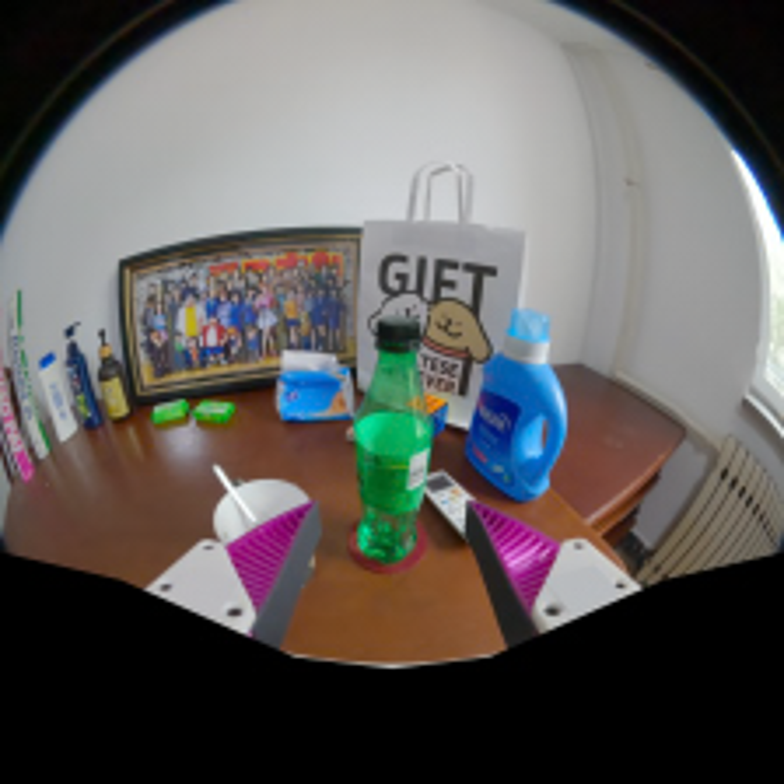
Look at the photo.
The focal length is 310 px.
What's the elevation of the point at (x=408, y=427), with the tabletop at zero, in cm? approximately 18.0 centimetres
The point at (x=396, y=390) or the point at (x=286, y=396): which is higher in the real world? the point at (x=396, y=390)
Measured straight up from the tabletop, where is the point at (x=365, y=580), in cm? approximately 0.0 centimetres
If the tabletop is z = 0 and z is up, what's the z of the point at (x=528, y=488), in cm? approximately 3.1 centimetres
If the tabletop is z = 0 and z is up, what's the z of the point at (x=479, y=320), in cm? approximately 20.2 centimetres
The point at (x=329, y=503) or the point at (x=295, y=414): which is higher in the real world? the point at (x=295, y=414)
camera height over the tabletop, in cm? approximately 29.8 centimetres
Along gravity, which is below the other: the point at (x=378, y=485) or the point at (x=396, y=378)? the point at (x=378, y=485)
